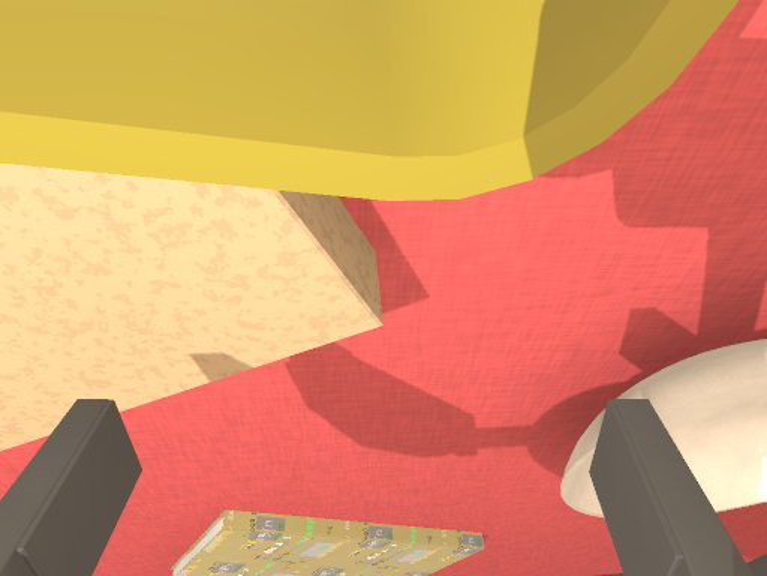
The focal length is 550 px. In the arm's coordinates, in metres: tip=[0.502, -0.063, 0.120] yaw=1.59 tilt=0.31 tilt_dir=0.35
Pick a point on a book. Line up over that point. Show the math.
Book: pixel (321, 548)
Spot straight below the gripper: (352, 312)
Error right in the picture ≈ -0.039 m
Error up in the picture ≈ -0.265 m
Picture right, in the arm's axes = (cos(yaw), sin(yaw)) = (cos(1.59), sin(1.59)) = (-0.019, 1.000)
Picture up, in the arm's axes = (-sin(yaw), cos(yaw)) = (-1.000, -0.019)
Move = error right × picture right + error up × picture up = -0.039 × (-0.019, 1.000) + (-0.265) × (-1.000, -0.019) = (0.266, -0.034) m
Goal = tip + move = (0.502, -0.063) + (0.266, -0.034) = (0.768, -0.097) m
Distance to move = √(0.266² + (-0.034)²) = 0.268 m
Lined up to begin with (within 0.02 m)? 0.268 ≥ 0.02, so no
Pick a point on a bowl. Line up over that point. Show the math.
Bowl: pixel (698, 429)
Spot straight below the gripper: (352, 312)
Error right in the picture ≈ 0.162 m
Error up in the picture ≈ -0.150 m
Picture right, in the arm's axes = (cos(yaw), sin(yaw)) = (cos(1.59), sin(1.59)) = (-0.019, 1.000)
Picture up, in the arm's axes = (-sin(yaw), cos(yaw)) = (-1.000, -0.019)
Move = error right × picture right + error up × picture up = 0.162 × (-0.019, 1.000) + (-0.150) × (-1.000, -0.019) = (0.147, 0.165) m
Goal = tip + move = (0.502, -0.063) + (0.147, 0.165) = (0.649, 0.102) m
Distance to move = √(0.147² + 0.165²) = 0.221 m
Lined up to begin with (within 0.02 m)? 0.221 ≥ 0.02, so no
